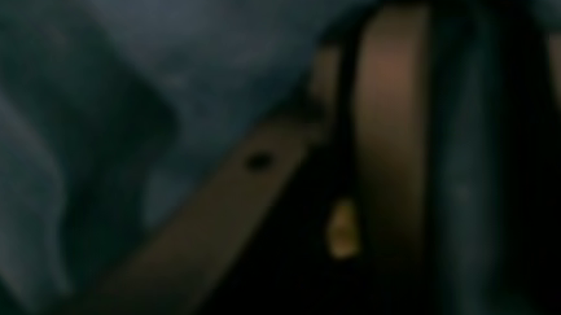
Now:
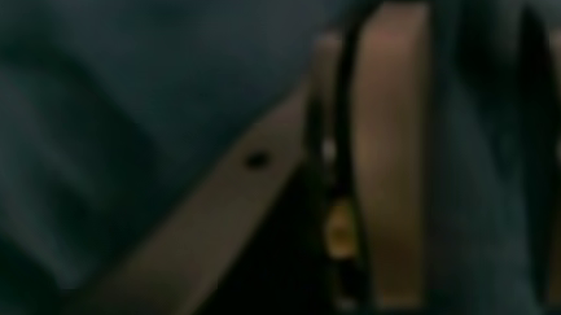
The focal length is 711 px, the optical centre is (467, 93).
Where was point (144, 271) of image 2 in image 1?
on the gripper
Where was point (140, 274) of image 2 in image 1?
on the gripper
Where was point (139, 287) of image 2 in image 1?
on the gripper
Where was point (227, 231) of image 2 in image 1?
on the gripper
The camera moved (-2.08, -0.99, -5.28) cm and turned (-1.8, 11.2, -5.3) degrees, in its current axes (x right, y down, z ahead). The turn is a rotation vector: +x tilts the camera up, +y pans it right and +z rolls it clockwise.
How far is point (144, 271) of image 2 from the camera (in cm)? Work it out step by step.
In image 1: it moves with the camera, so can't triangulate
Depth by eye ≈ 6.7 cm
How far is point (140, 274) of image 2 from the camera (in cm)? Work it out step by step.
In image 1: it moves with the camera, so can't triangulate
Depth by eye ≈ 6.7 cm
